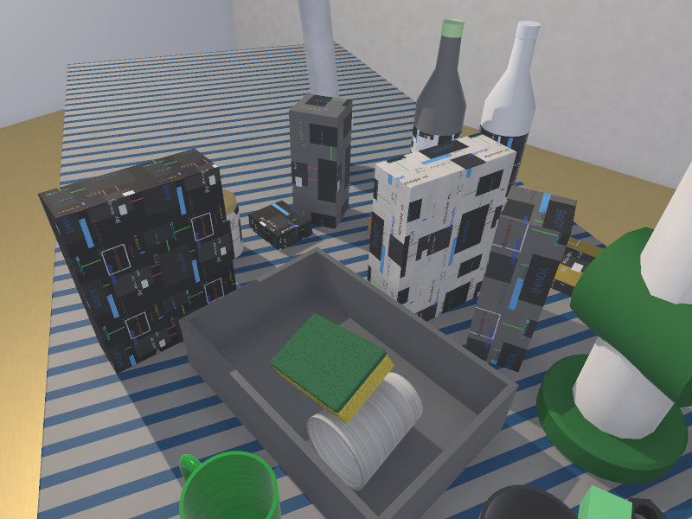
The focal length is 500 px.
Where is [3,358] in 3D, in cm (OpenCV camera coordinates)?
(-106.3, 30.7, 155.1)

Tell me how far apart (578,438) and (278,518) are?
29.9cm

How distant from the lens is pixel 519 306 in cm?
54.2

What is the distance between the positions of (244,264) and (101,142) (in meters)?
0.53

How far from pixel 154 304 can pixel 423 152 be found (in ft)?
1.14

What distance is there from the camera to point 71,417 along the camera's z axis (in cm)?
53.3

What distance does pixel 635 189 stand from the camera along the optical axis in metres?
2.48

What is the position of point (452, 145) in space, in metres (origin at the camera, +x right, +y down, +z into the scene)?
(0.122, -0.130, 0.571)

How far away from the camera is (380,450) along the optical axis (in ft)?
1.48

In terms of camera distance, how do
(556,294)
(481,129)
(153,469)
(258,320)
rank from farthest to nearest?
(481,129)
(556,294)
(258,320)
(153,469)

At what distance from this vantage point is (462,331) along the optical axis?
0.65 meters

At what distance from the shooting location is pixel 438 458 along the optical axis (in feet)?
1.40

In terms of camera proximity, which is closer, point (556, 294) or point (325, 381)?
point (325, 381)

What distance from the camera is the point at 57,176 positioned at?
2421 millimetres

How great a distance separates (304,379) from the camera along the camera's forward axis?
1.542 ft

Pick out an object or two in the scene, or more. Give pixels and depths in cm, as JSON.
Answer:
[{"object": "box", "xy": [144, 250], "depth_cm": 51.9}, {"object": "cup", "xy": [366, 431], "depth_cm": 44.7}, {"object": "sponge", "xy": [332, 366], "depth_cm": 46.6}]

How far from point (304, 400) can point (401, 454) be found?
120 mm

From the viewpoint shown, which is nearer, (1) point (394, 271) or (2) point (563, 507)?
(2) point (563, 507)
